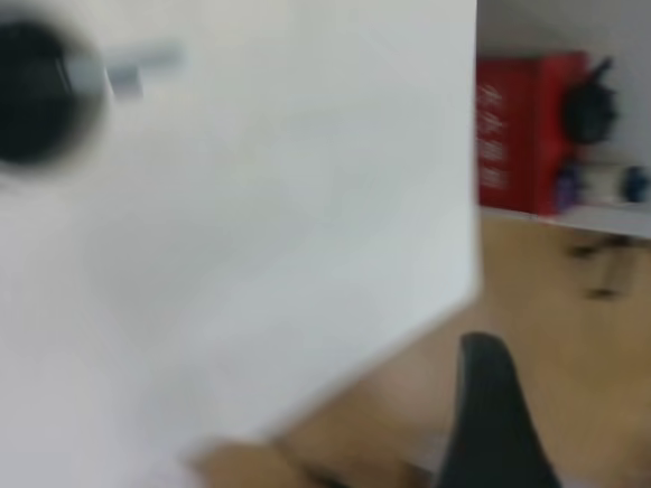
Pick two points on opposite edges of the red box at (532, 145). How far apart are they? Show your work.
Real size: about 34.4 cm
Edge pixels: (532, 58), (532, 213)
Size in pixels = 213 - 58 = 155 px
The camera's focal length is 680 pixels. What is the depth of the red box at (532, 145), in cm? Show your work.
Distance from the camera = focal length * real size / size in pixels = 680 * 34.4 / 155 = 150.9 cm
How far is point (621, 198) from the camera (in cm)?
157.7
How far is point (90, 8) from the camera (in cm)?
44.2
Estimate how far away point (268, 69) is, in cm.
56.9
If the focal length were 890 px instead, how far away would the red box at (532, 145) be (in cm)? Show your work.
Distance from the camera = focal length * real size / size in pixels = 890 * 34.4 / 155 = 197.5 cm
